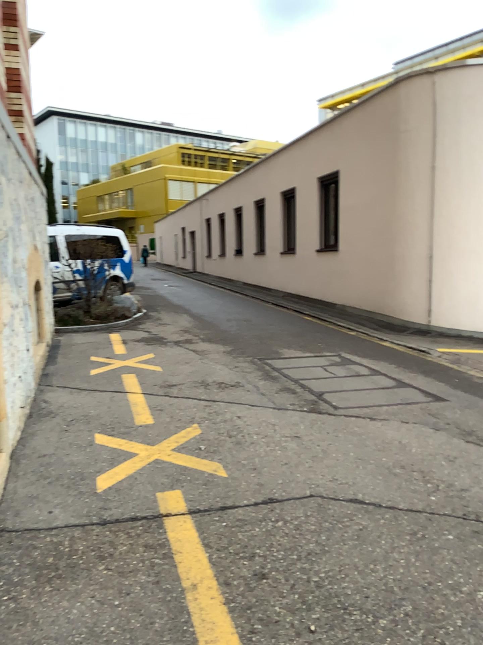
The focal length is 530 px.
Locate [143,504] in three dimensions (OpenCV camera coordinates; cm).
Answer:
(-54, 105, 295)

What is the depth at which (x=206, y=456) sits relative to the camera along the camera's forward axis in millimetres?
3656

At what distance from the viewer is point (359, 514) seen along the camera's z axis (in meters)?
2.89

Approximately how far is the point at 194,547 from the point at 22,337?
233 centimetres

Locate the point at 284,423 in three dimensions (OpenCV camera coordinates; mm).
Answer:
(360, 885, 4363)

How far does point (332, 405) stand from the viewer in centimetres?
488

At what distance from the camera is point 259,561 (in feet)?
8.05

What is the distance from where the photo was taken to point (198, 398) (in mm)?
4949

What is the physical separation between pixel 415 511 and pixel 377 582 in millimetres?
725

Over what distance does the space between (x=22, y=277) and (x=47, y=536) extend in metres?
2.29

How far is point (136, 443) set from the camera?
382 centimetres

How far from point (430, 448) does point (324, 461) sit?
0.85 meters

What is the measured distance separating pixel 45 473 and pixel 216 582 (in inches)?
58.8

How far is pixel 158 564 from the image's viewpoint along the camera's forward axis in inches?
95.2

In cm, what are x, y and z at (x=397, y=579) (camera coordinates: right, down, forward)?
(69, 116, 233)

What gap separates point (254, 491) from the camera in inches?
124

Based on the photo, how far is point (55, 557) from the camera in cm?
245
